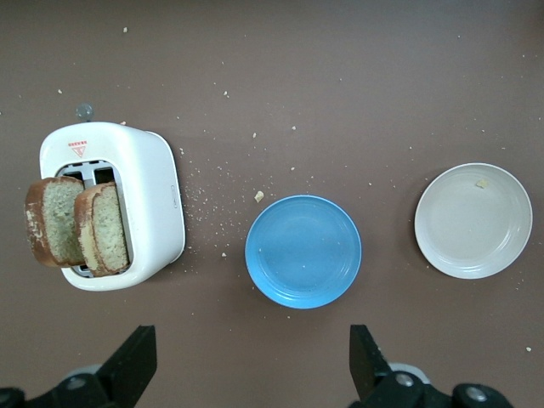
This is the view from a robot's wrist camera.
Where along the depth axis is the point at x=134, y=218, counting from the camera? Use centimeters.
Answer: 42.2 cm
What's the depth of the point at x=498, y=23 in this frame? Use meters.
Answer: 0.538 m
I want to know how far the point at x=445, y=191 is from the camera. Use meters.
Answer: 0.557 m
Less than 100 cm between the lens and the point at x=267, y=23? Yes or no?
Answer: Yes
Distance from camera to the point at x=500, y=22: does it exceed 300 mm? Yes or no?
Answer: Yes
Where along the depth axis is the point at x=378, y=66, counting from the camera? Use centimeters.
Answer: 55.0 cm
